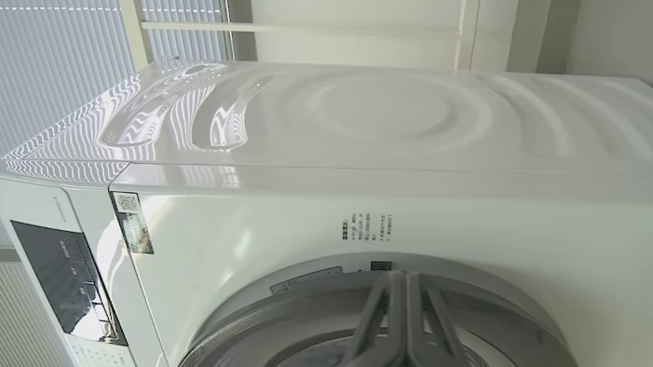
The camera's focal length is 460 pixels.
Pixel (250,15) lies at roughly 114.7 centimetres from the camera.
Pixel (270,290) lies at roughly 42.6 centimetres from the camera.
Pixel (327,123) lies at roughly 51.8 centimetres from the camera.
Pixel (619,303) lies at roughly 41.3 centimetres from the camera.
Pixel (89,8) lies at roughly 113.2 centimetres from the camera.
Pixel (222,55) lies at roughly 117.9 centimetres from the camera.
